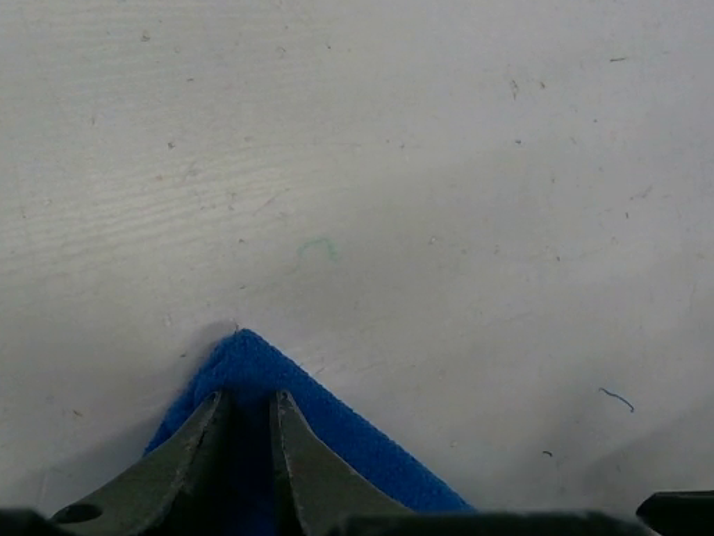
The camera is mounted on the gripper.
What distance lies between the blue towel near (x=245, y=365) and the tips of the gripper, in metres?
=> 0.012m
